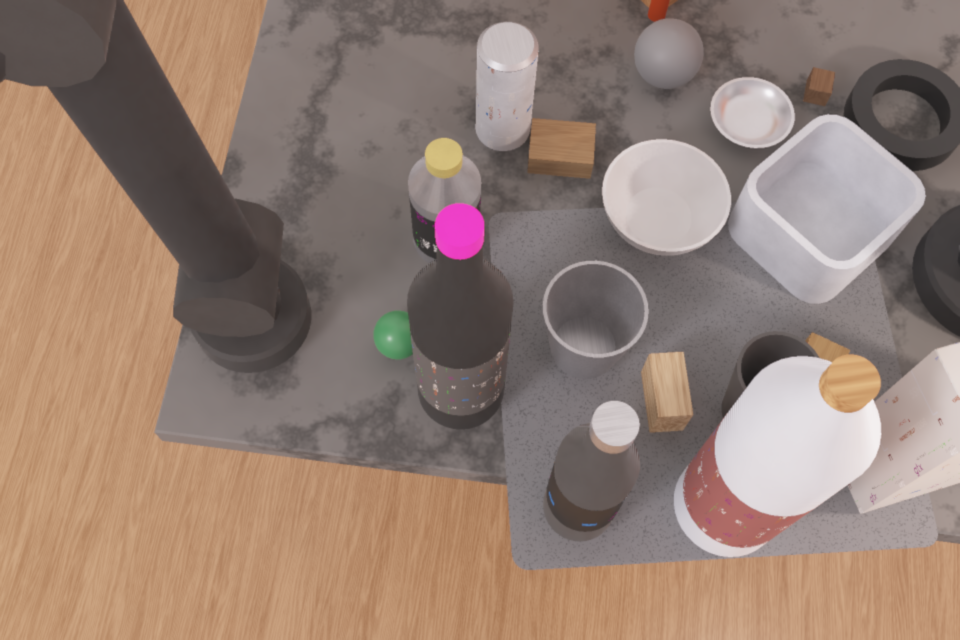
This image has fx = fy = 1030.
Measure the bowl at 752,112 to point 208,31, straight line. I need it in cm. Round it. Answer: Roughly 147 cm in a straight line.
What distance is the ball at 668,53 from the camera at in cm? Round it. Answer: Estimated at 98 cm.
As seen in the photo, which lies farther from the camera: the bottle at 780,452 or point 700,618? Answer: Point 700,618, it's more distant.
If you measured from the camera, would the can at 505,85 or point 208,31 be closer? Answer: Closer: the can at 505,85
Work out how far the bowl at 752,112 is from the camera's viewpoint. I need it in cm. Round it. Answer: I'd say 102 cm.
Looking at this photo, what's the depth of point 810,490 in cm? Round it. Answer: It's roughly 65 cm from the lens.
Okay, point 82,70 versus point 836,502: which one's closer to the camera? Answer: Should be point 82,70.
